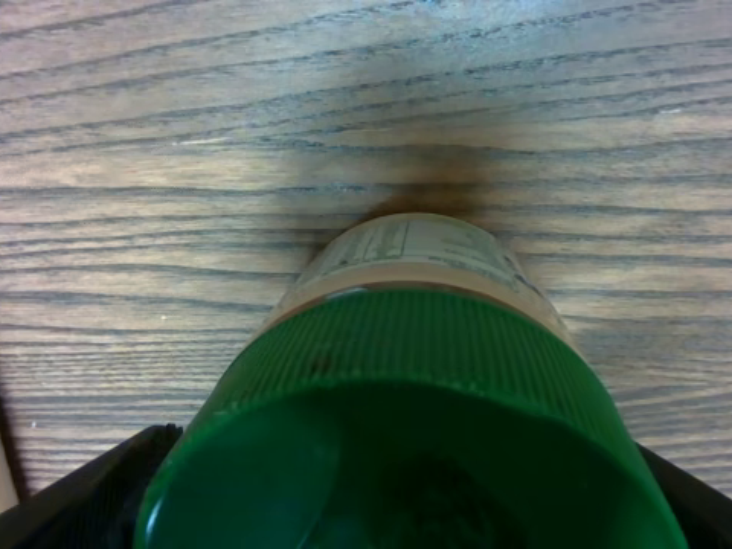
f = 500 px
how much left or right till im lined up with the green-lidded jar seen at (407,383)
0.3 cm right

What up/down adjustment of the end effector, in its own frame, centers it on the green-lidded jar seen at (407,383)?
3.7 cm up

